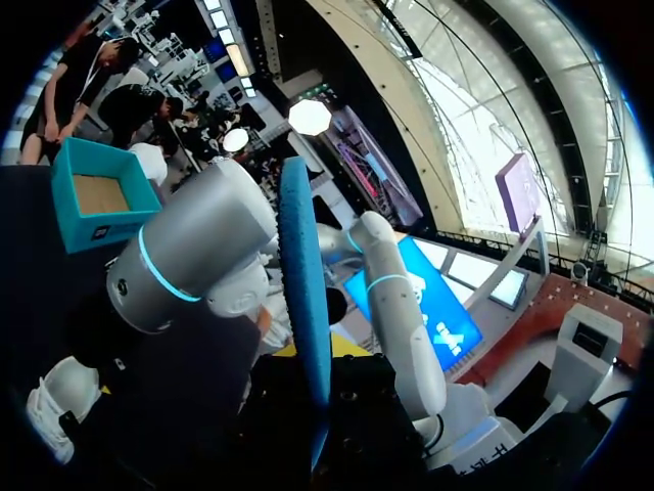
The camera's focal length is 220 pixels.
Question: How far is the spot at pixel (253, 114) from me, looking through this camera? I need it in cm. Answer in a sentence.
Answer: The spot at pixel (253, 114) is at a depth of 538.6 centimeters.

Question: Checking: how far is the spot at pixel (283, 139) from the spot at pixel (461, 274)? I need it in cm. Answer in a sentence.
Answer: Measured point to point, the spot at pixel (283, 139) and the spot at pixel (461, 274) are 578.9 centimeters apart.

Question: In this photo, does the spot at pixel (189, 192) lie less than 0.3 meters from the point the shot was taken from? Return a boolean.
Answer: true

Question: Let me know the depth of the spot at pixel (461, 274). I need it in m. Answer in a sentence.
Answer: Looking through the camera, the spot at pixel (461, 274) is about 2.981 meters away.

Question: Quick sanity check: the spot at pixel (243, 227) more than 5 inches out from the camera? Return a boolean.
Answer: true

